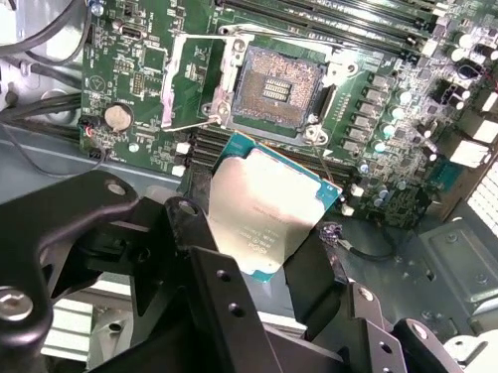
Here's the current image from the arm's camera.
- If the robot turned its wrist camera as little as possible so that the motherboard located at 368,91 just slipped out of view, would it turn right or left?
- left
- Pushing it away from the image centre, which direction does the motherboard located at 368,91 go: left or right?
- right
